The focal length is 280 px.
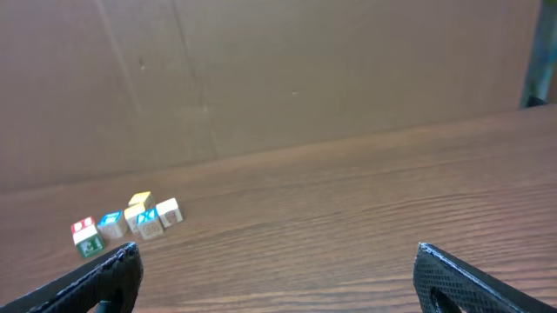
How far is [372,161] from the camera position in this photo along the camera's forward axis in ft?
1.689

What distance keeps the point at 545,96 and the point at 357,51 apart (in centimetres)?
40.8

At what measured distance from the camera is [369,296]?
278mm

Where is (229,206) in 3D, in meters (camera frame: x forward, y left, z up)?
(0.469, 0.077, -0.085)

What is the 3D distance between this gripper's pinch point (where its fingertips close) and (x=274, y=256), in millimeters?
271

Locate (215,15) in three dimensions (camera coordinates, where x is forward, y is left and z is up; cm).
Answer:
(52.3, 11.3, 26.1)

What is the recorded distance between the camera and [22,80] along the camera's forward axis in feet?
1.913

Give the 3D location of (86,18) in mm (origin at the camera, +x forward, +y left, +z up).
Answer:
(527, 358, 258)

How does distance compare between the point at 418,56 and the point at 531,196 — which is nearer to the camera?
the point at 531,196

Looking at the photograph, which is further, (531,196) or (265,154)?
(265,154)

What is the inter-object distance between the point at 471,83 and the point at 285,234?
497 millimetres

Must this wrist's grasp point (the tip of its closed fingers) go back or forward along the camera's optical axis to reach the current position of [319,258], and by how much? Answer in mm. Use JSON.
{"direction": "forward", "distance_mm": 239}

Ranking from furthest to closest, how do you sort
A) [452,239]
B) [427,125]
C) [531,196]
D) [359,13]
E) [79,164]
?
1. [79,164]
2. [427,125]
3. [359,13]
4. [531,196]
5. [452,239]

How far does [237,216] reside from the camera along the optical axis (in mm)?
440

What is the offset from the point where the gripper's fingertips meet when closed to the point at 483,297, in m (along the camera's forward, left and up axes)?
(-0.031, -0.048, 0.002)

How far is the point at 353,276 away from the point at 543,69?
593 mm

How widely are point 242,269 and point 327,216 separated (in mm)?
139

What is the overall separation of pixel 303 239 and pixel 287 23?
0.392m

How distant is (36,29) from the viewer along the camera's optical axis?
1.764 ft

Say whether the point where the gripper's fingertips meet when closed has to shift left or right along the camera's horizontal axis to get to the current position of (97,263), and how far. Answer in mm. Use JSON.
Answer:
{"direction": "left", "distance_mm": 48}

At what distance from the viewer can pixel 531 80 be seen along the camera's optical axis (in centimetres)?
56.4

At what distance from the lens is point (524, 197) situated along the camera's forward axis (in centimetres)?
36.0

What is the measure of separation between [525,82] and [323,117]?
1.347 ft

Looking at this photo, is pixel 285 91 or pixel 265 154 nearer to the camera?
pixel 285 91

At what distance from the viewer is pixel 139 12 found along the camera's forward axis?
52.2 cm

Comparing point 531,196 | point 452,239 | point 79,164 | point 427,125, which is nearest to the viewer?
point 452,239

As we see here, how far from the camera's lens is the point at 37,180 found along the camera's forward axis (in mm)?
692
